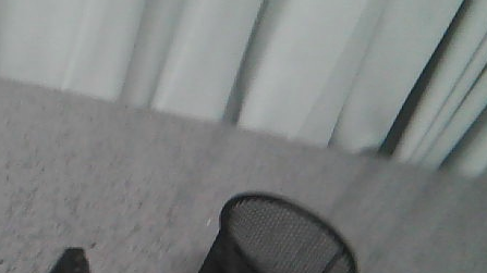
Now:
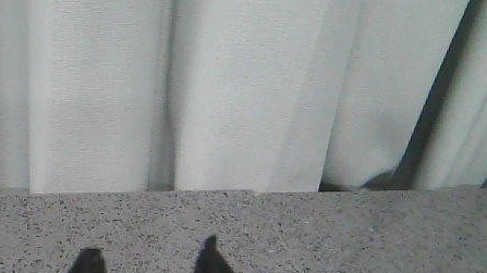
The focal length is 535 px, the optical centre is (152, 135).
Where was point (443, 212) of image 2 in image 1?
[405, 170]
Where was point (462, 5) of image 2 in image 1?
[436, 40]
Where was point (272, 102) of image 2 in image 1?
[313, 76]
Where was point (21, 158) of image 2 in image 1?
[154, 83]
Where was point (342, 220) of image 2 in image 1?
[341, 160]
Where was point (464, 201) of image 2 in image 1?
[420, 168]
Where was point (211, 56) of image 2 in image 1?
[282, 40]
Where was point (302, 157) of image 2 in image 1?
[323, 117]
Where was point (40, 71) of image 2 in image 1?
[186, 29]
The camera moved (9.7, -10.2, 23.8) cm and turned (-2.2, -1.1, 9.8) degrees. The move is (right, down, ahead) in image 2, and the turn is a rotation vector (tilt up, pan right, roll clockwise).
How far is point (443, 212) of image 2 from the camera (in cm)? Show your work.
In image 1: (405, 170)
Lens distortion: small
Without the rotation = (405, 170) rotated by (2.2, 1.1, -9.8) degrees = (418, 105)
Disparity in y = 105 − 212 = -107 px
Pixels from centre = 105 − 135 = -30 px
Depth = (focal length × move down − pixels from centre × move ahead) / disparity = (535 × (-10.2) − (-30) × 23.8) / (-107) = (-5457 − (-714)) / (-107) = -4743 / (-107) = 44.3 cm
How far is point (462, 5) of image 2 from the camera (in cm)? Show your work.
In image 1: (436, 40)
Lens distortion: small
Without the rotation = (436, 40) rotated by (2.2, 1.1, -9.8) degrees = (429, -31)
Disparity in y = -31 − 5 = -36 px
Pixels from centre = -31 − 135 = -166 px
Depth = (focal length × move down − pixels from centre × move ahead) / disparity = (535 × (-10.2) − (-166) × 23.8) / (-36) = (-5457 − (-3950.8)) / (-36) = -1506.2 / (-36) = 41.8 cm
